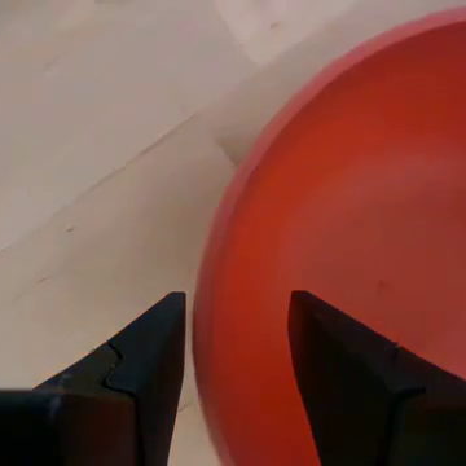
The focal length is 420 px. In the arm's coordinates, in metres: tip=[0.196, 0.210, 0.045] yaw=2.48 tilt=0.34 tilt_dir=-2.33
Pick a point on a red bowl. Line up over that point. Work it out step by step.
Red bowl: at (418, 202)
Where the gripper would land: (235, 302)
Error right in the image ≈ 0.063 m
Error up in the image ≈ 0.030 m
Image right, in the arm's axes = (cos(yaw), sin(yaw)) = (cos(2.48), sin(2.48)) = (-0.789, 0.614)
Image up, in the arm's axes = (-sin(yaw), cos(yaw)) = (-0.614, -0.789)
Move = error right · image right + error up · image up = 0.063 · (-0.789, 0.614) + 0.030 · (-0.614, -0.789) = (-0.068, 0.015) m
Goal = tip + move = (0.196, 0.210) + (-0.068, 0.015) = (0.128, 0.225) m
Length of the move = √((-0.068)² + 0.015²) = 0.070 m
Lined up already (within 0.02 m)? 0.070 ≥ 0.02, so no
